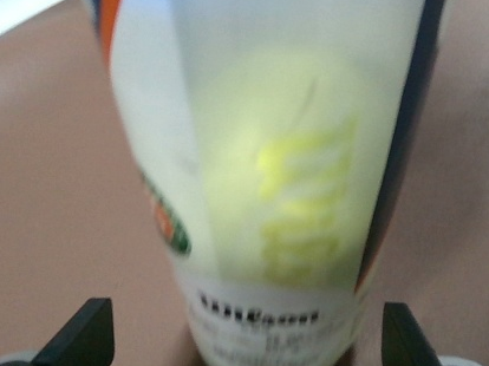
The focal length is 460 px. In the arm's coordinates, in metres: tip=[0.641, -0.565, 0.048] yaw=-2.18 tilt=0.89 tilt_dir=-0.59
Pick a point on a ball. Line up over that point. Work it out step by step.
Ball: at (293, 171)
Going straight down, the gripper lands at: (249, 330)
Offset right in the picture ≈ 0.017 m
Offset up in the picture ≈ -0.009 m, after correcting for the viewing angle (in raw pixels, the point is above the landing spot)
Picture right, in the arm's axes = (cos(yaw), sin(yaw)) = (cos(-2.18), sin(-2.18)) = (-0.572, -0.820)
Picture up, in the arm's axes = (-sin(yaw), cos(yaw)) = (0.820, -0.572)
Move = offset right × picture right + offset up × picture up = 0.017 × (-0.572, -0.820) + (-0.009) × (0.820, -0.572) = (-0.017, -0.009) m
Goal = tip + move = (0.641, -0.565) + (-0.017, -0.009) = (0.624, -0.574) m
Length of the move = √((-0.017)² + (-0.009)²) = 0.019 m
Already lined up (within 0.02 m)? 0.019 < 0.02, so yes
